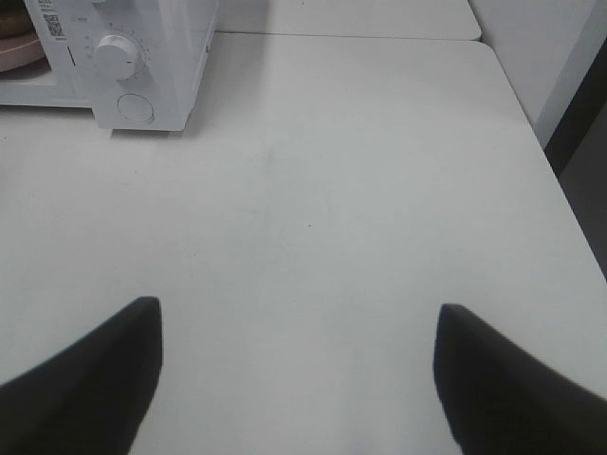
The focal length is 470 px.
The spot at (1, 305) has a depth from the camera of 0.383 m.
Measured point to point, the spot at (562, 385) and the spot at (366, 176) are 0.408 m apart.
The scene depth at the spot at (366, 176) is 0.486 m.
The distance of the spot at (263, 362) from the spot at (153, 329) is about 0.260 m.
The depth of the spot at (263, 362) is 0.355 m.
